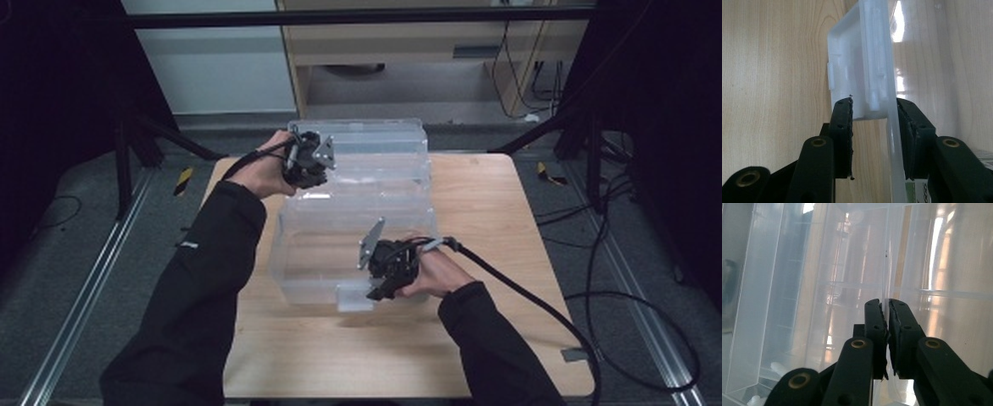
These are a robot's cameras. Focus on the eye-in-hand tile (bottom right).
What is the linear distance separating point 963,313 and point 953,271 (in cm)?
6.1

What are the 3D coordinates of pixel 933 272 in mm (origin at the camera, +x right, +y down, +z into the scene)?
(113, -49, 268)

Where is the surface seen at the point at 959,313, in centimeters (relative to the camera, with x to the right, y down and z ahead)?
(14.2, 1.2, 24.9)

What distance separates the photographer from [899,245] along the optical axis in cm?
28.5

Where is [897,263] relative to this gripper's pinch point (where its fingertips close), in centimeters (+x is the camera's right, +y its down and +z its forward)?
(4.9, -7.2, 17.5)

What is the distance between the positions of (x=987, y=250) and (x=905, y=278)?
11.4 cm

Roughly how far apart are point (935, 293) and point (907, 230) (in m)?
0.11

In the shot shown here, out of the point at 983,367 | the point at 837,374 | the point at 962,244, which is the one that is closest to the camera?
the point at 837,374

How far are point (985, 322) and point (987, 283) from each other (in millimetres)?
52

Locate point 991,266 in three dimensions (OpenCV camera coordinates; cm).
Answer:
(17.7, -5.1, 23.3)

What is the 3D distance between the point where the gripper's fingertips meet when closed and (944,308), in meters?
0.18

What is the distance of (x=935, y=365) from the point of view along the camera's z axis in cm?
5.9

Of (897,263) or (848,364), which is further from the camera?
(897,263)

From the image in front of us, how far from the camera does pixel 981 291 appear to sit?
238mm

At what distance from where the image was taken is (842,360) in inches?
2.54

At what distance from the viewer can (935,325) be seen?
262 millimetres

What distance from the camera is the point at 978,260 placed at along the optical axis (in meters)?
0.24

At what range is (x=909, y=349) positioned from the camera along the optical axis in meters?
0.08

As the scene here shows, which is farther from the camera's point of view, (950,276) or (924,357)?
(950,276)

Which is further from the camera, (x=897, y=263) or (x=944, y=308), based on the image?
(x=897, y=263)

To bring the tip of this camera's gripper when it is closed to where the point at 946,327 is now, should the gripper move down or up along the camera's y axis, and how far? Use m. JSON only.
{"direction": "down", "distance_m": 0.025}

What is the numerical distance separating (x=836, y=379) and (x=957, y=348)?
242 mm

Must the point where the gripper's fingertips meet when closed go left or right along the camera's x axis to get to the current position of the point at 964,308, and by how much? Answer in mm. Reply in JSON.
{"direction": "right", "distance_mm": 133}

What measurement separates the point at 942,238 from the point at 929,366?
0.840 feet

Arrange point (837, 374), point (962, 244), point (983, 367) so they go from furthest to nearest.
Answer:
1. point (962, 244)
2. point (983, 367)
3. point (837, 374)

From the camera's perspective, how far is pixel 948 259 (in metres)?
0.26

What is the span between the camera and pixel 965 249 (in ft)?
0.82
